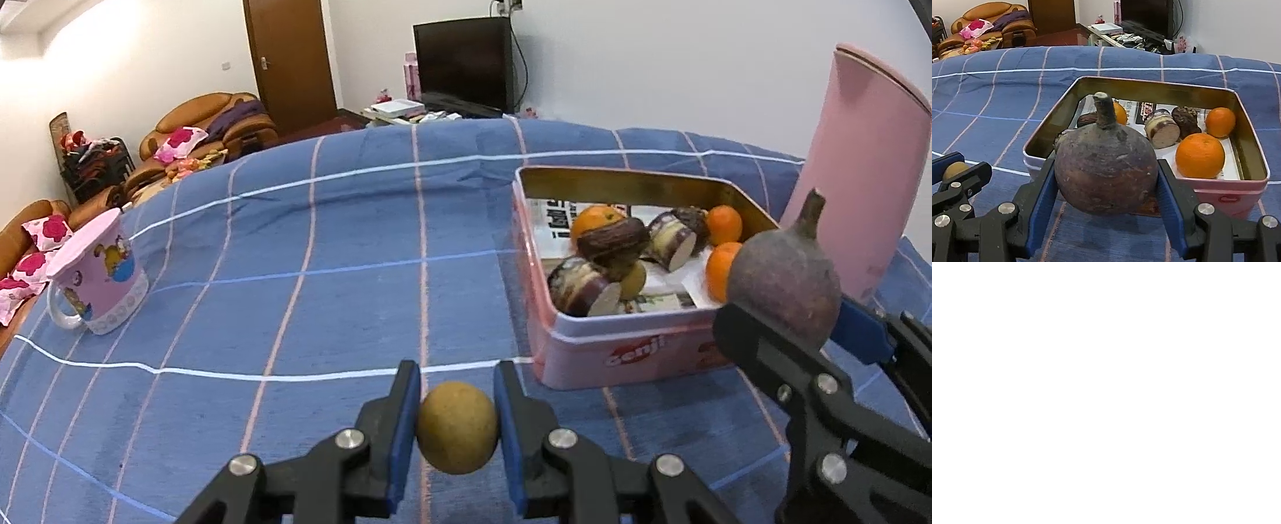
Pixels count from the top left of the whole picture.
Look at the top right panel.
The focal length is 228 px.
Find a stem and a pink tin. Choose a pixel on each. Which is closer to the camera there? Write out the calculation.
Stem: at (1105, 111), depth ≈ 9.7 cm
Pink tin: at (1231, 193), depth ≈ 13.6 cm
Comparison: 9.7 < 13.6
Answer: stem
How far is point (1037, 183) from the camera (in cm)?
9.5
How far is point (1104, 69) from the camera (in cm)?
32.5
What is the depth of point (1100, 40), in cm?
222.9
